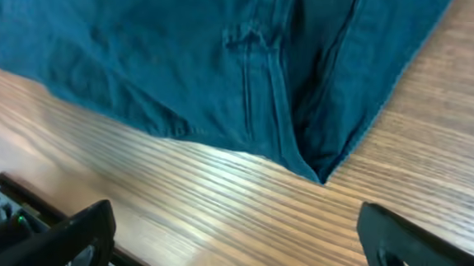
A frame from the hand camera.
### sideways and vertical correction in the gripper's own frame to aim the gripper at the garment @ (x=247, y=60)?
In the gripper's frame, pointing the fingers straight at the garment @ (x=247, y=60) calls for a shift of 3 mm to the right and 38 mm up.

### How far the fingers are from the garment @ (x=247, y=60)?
The straight-line distance between the gripper tips and the garment @ (x=247, y=60) is 85 mm.

